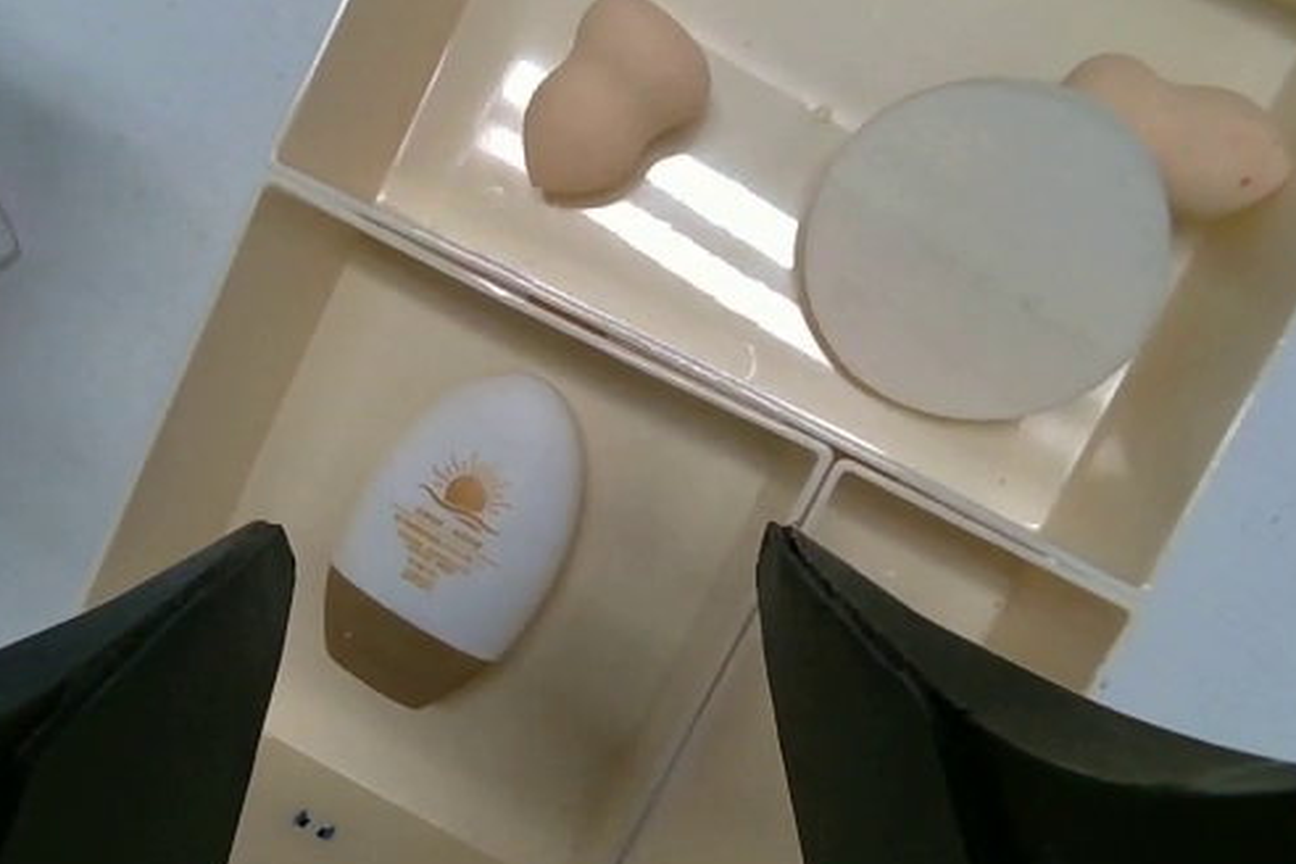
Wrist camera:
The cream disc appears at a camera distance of 25.7 cm.
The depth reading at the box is 30.1 cm.
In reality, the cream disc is 8.8 cm wide.
